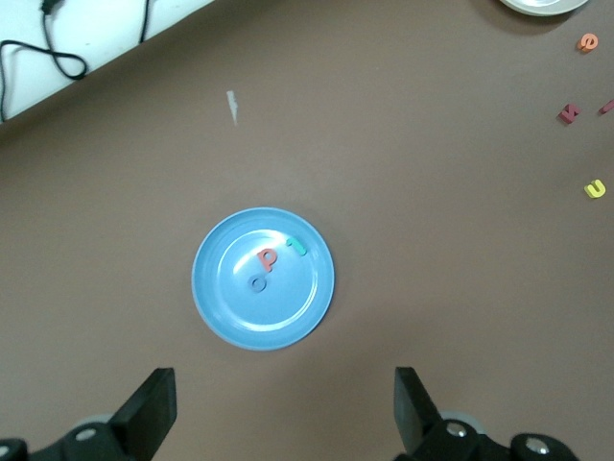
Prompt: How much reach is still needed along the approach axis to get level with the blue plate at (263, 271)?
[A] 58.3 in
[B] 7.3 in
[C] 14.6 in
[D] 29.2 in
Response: [C] 14.6 in

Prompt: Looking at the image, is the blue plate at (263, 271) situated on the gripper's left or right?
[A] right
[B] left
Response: [B] left

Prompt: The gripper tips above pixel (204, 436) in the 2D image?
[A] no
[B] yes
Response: [B] yes

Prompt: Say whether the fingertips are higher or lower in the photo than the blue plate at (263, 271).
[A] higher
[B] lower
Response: [B] lower

